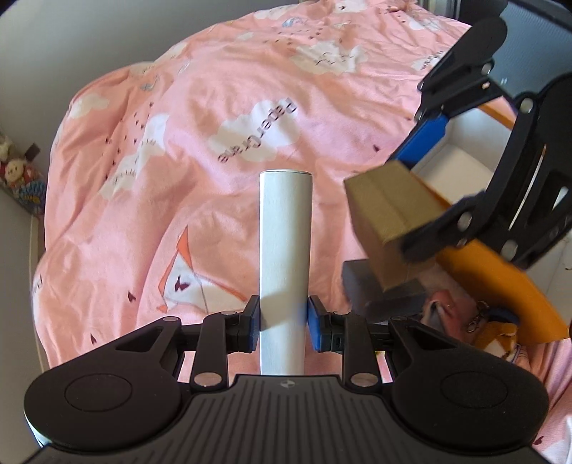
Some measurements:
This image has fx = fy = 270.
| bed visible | yes |
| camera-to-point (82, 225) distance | 37.8 cm |
